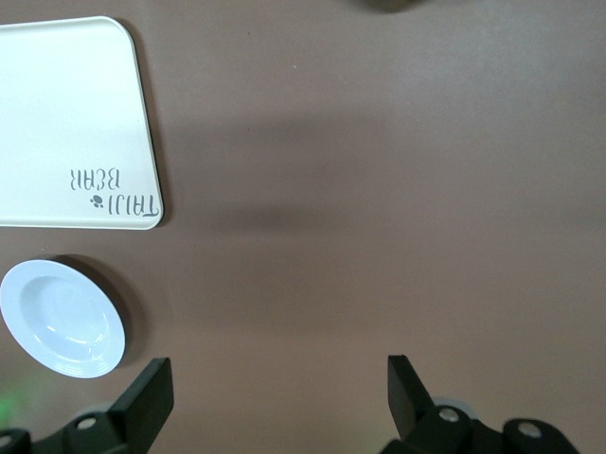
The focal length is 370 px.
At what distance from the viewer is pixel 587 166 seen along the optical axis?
0.391 meters

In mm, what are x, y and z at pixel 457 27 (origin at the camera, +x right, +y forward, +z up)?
(156, 370, 205)

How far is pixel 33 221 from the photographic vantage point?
1.817 feet

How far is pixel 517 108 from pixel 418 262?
0.674ft

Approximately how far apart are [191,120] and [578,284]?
51.2 centimetres

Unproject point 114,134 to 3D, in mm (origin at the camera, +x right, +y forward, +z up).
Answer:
(-253, 481, 124)

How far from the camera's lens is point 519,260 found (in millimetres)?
439

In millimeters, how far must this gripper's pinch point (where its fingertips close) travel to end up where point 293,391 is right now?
458

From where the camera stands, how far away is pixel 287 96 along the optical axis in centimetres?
42.6

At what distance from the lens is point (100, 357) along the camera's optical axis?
0.597 m

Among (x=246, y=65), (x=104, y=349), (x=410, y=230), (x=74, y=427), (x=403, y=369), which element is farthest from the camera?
(x=104, y=349)

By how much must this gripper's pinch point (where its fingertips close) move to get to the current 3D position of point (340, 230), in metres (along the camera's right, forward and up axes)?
(0.056, 0.306, 0.057)

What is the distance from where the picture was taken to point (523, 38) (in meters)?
0.363

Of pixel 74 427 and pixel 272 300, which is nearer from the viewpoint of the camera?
pixel 74 427

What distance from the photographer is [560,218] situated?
0.415 metres

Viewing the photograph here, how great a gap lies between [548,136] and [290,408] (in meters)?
0.523

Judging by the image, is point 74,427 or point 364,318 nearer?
point 74,427

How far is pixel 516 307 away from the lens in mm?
460

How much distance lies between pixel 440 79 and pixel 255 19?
0.702 feet

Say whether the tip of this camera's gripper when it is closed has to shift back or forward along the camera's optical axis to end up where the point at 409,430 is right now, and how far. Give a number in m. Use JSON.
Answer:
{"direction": "back", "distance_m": 0.047}

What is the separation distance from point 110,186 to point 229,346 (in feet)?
0.966

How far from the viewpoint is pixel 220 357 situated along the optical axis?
1.910 ft

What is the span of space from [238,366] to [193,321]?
10.2cm

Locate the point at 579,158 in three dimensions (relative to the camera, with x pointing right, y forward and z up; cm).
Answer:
(29.5, 39.0, 7.5)

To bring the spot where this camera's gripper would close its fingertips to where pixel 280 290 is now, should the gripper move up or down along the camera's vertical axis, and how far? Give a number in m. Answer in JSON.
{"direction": "down", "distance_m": 0.028}

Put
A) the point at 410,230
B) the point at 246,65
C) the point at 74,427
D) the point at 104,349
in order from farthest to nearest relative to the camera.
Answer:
the point at 104,349
the point at 410,230
the point at 246,65
the point at 74,427

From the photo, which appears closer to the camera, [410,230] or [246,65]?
[246,65]
